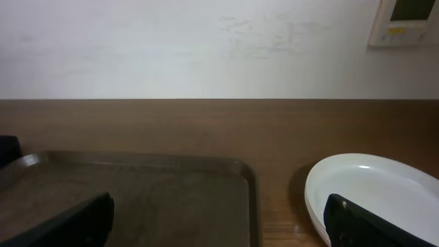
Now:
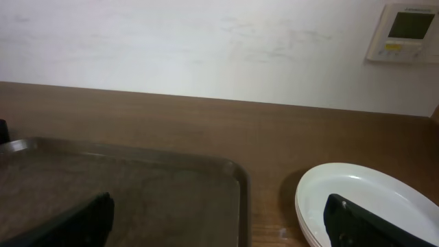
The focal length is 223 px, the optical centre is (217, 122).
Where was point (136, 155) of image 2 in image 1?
[143, 161]
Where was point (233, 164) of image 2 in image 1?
[240, 163]
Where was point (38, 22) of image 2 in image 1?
[41, 39]
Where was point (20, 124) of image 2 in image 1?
[31, 139]
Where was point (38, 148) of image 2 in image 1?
[50, 161]
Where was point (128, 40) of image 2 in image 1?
[128, 48]
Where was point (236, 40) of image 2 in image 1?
[234, 38]
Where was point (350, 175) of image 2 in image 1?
[359, 166]
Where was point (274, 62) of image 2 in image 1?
[274, 57]
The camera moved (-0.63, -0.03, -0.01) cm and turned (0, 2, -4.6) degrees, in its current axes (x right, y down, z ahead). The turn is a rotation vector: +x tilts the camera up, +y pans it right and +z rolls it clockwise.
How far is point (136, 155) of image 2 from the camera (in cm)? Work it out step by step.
Match in image 1: (143, 161)
Lens distortion: small
With the camera's turn undone = (143, 161) rotated by (0, -2, 4.6) degrees = (131, 155)
Disparity in x = 131 − 136 = -5 px, too small to triangulate
Estimated depth ≈ 38.0 cm
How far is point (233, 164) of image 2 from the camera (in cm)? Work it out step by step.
Match in image 1: (240, 163)
Lens distortion: small
With the camera's turn undone = (240, 163) rotated by (0, -2, 4.6) degrees = (229, 164)
Disparity in x = 229 − 233 = -4 px, too small to triangulate
Estimated depth ≈ 35.7 cm
